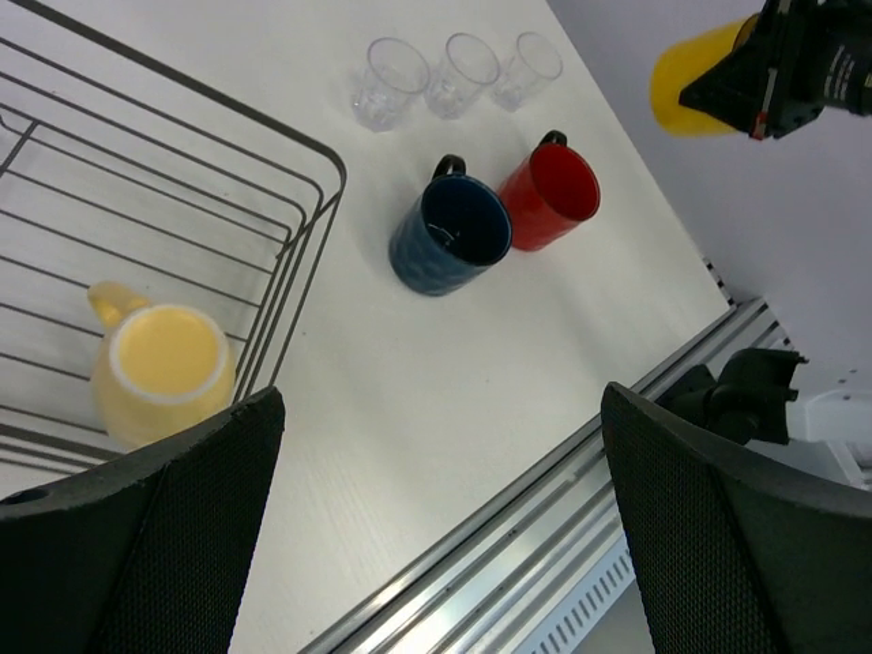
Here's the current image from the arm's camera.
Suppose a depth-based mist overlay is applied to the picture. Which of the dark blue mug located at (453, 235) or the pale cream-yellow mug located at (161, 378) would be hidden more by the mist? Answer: the dark blue mug
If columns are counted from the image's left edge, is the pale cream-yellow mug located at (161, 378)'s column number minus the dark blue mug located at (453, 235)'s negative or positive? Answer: negative
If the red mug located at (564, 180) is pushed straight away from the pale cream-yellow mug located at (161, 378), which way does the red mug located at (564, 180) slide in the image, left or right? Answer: right
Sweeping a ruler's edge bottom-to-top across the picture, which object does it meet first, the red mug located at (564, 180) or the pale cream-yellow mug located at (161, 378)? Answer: the pale cream-yellow mug
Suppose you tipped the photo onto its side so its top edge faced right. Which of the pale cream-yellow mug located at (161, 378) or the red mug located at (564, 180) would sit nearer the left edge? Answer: the pale cream-yellow mug
